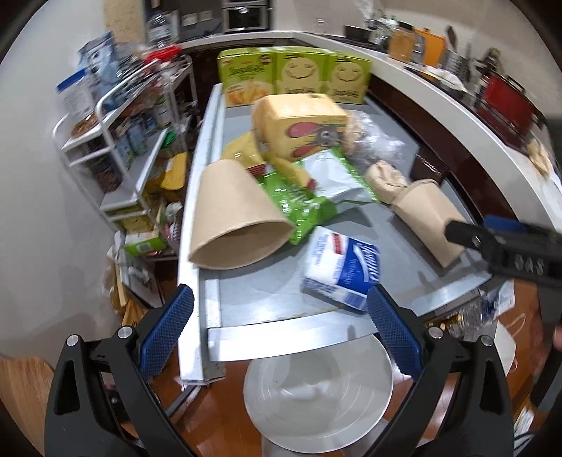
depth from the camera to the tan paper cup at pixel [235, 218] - 151 millimeters
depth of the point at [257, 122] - 250 millimeters
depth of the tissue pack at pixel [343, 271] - 155 millimeters
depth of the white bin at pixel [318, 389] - 466 millimeters
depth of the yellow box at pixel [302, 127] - 215 millimeters
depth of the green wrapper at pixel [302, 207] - 201 millimeters
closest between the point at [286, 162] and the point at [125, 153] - the point at [286, 162]
